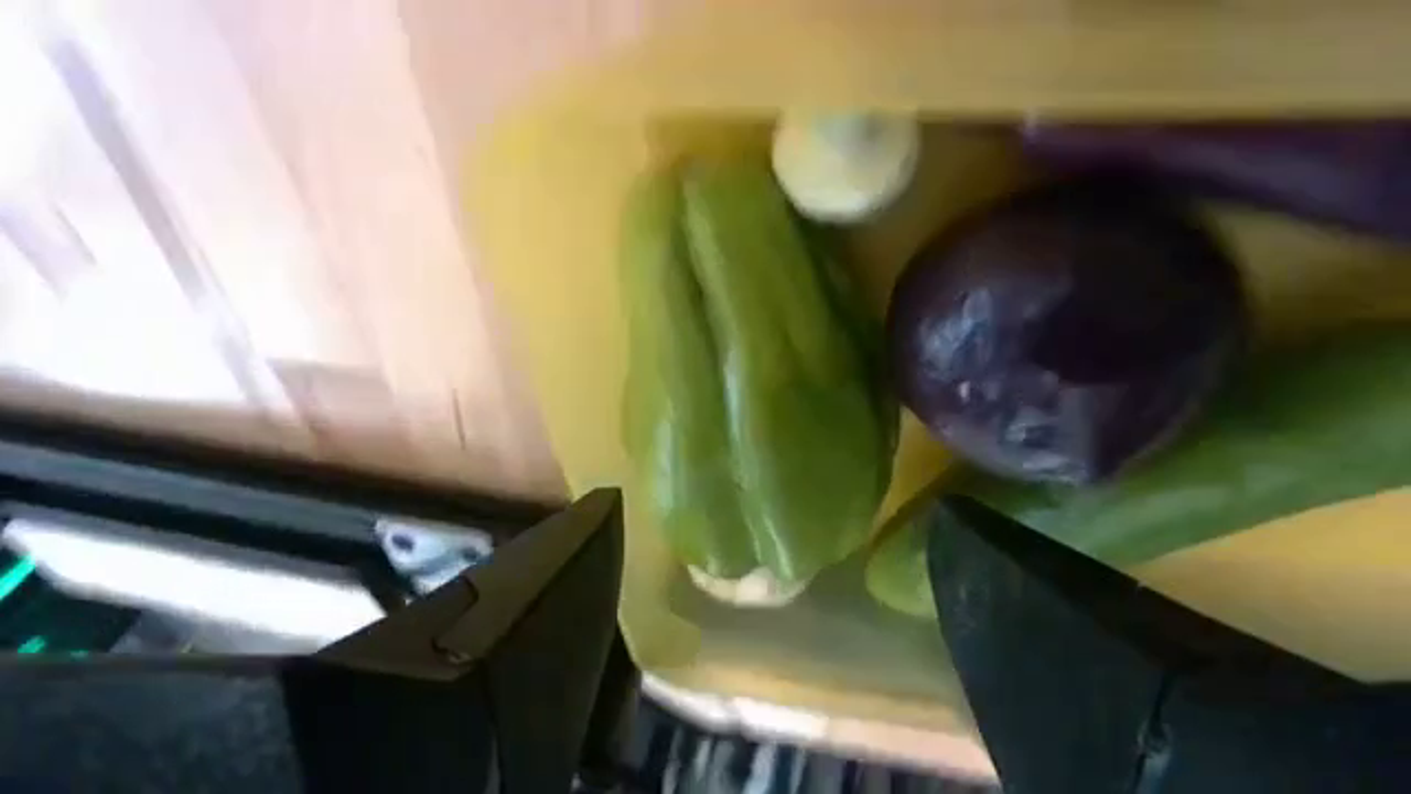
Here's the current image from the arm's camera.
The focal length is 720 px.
Is this statement false or true: the dark purple eggplant is not to the right of the green pepper at (750, 376)?
False
Starting above the green pepper at (750, 376), does the gripper need to move right in the image to reach the dark purple eggplant?
Yes
